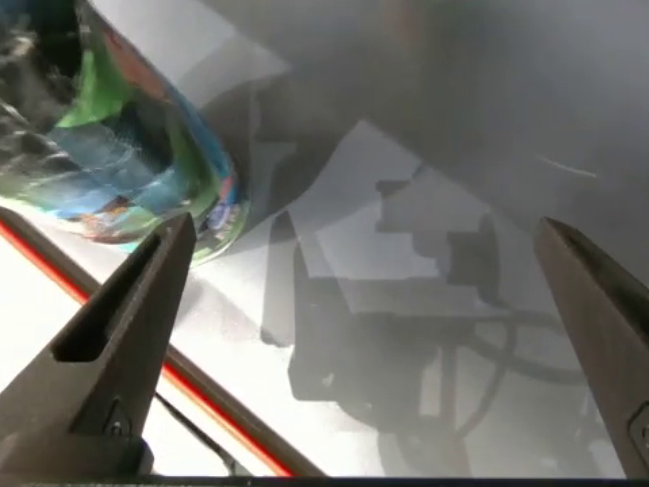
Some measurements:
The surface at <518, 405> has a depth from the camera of 207 mm.
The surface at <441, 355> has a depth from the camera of 213 mm.
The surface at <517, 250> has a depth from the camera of 225 mm.
